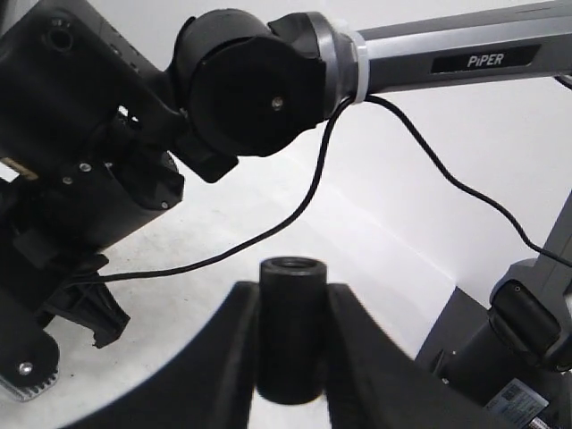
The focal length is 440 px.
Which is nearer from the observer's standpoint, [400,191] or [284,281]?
[284,281]

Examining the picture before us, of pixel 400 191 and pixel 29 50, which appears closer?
pixel 29 50

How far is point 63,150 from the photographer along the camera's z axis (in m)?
0.191

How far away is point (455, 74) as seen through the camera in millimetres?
262

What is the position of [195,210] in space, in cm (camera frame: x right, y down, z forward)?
(-11.9, 2.0, 57.5)

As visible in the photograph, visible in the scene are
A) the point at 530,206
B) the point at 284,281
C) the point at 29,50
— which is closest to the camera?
the point at 284,281

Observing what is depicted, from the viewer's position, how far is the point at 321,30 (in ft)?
0.780

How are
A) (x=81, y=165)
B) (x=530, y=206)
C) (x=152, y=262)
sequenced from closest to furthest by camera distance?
(x=81, y=165)
(x=152, y=262)
(x=530, y=206)

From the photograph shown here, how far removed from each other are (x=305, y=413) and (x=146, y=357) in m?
0.144

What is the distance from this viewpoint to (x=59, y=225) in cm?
21.7

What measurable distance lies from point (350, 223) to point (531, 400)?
14.85 inches

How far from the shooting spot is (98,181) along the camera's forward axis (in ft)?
0.673

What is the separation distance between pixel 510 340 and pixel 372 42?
0.354 m

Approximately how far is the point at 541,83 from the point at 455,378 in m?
0.428

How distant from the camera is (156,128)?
21.4 cm

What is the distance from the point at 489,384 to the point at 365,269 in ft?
0.741

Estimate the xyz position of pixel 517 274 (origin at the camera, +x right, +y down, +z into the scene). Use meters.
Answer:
(0.230, 0.079, 0.445)

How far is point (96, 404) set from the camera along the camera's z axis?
0.308 m

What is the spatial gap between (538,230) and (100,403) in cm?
64.4

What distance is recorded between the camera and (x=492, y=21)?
0.256 m

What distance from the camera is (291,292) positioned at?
0.104m

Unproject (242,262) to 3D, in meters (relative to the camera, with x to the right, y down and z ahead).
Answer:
(-0.053, 0.080, 0.527)
